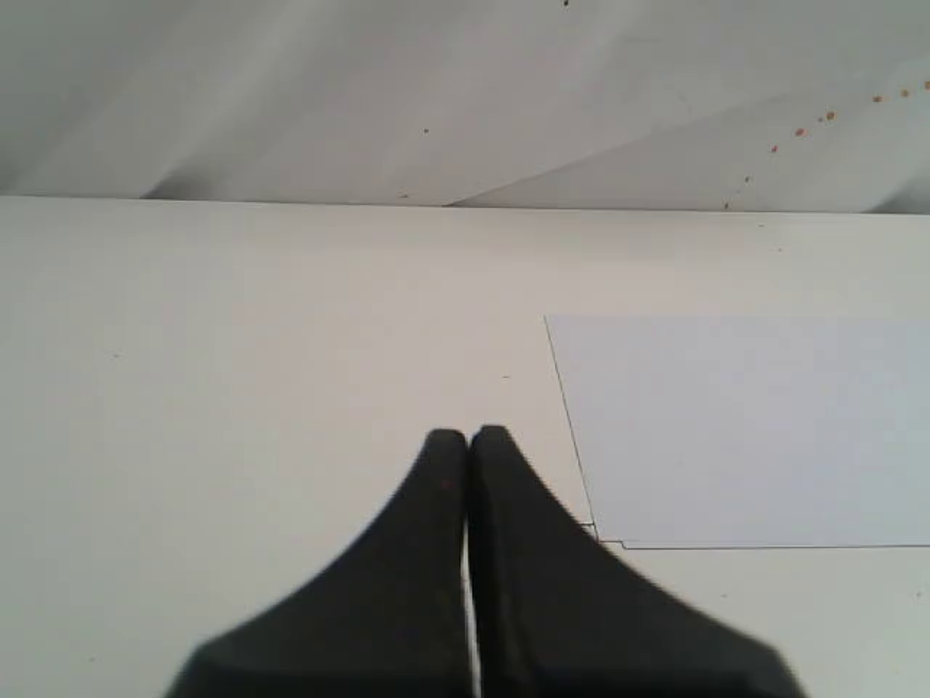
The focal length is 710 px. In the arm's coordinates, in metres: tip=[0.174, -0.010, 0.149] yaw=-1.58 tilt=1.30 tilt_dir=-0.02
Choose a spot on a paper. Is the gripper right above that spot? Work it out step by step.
Paper: at (749, 428)
Spot straight below the gripper: below the image
Error right in the image ≈ 0.185 m
Error up in the image ≈ 0.237 m
Image right, in the arm's axes = (cos(yaw), sin(yaw)) = (cos(-1.58), sin(-1.58)) = (-0.009, -1.000)
Image up, in the arm's axes = (-sin(yaw), cos(yaw)) = (1.000, -0.009)
Move = error right · image right + error up · image up = 0.185 · (-0.009, -1.000) + 0.237 · (1.000, -0.009) = (0.235, -0.187) m
New position = tip + move = (0.174, -0.010) + (0.235, -0.187) = (0.409, -0.197) m
Length of the move = √(0.235² + (-0.187)²) = 0.300 m
Lined up (within 0.02 m)? 0.300 ≥ 0.02, so no
